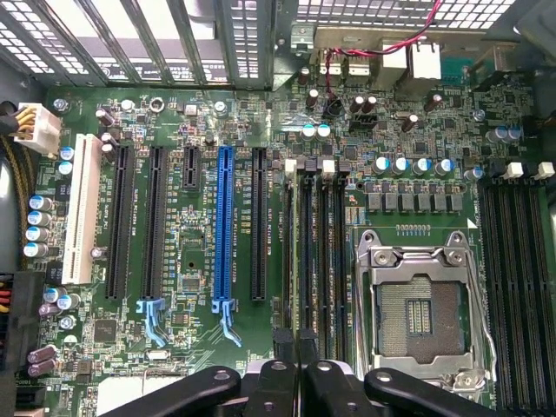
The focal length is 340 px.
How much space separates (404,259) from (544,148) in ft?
0.412

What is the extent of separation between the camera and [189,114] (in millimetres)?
220

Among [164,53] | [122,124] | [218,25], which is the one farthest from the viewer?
[122,124]

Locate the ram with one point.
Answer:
[294,261]

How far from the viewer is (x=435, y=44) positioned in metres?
0.202

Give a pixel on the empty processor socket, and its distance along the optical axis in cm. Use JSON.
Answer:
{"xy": [416, 317], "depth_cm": 20.3}

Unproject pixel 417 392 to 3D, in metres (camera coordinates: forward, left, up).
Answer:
(0.087, -0.036, -0.046)

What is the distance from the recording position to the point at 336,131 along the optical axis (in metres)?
0.222

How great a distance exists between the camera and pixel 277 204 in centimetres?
21.3

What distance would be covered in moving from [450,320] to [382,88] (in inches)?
5.98

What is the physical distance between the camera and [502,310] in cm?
20.6

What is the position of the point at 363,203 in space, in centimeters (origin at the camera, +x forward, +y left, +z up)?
(21.5, -5.4, 0.6)

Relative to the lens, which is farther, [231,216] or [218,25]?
[231,216]

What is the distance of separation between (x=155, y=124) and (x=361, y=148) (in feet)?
0.438

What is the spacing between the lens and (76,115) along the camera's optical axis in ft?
0.708

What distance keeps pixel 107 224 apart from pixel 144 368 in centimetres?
8.7

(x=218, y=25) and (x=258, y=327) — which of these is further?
(x=258, y=327)

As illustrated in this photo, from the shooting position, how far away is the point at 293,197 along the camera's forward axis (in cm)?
20.9

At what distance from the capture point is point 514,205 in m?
0.216
